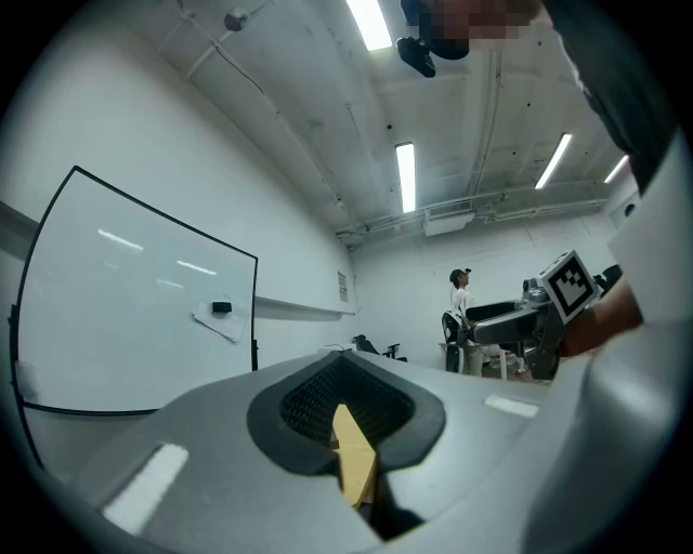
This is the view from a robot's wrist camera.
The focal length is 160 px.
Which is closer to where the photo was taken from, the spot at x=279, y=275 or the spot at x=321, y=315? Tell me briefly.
That would be the spot at x=279, y=275.
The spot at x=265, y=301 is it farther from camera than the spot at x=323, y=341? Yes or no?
no
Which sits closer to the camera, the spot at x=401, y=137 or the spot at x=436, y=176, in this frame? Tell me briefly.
The closer one is the spot at x=401, y=137.
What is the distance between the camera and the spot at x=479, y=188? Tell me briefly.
The depth is 2.61 meters.
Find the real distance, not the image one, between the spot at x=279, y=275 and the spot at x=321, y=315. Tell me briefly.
Just about 1.13 meters.
